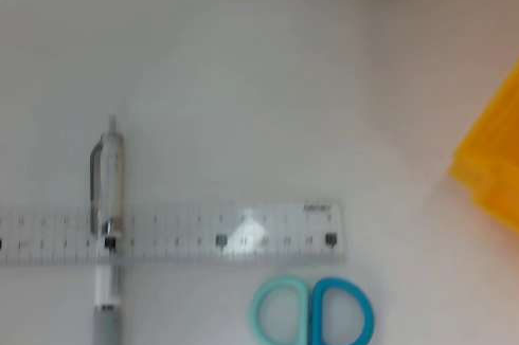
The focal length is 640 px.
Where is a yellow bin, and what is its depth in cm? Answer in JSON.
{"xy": [505, 176], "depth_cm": 24.2}
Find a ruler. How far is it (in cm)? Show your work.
Position in the image: (302, 233)
Opposite edges: (164, 204), (165, 262)
Size in the image = sqrt((165 - 164)^2 + (262 - 204)^2) = 58 px
Real size: about 2.7 cm
Depth = focal length * real size / size in the image = 640 * 2.7 / 58 = 29.8 cm
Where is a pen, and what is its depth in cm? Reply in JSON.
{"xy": [107, 153], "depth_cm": 30.6}
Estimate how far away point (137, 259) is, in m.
0.290
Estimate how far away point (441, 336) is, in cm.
27.6
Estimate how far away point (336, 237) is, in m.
0.291
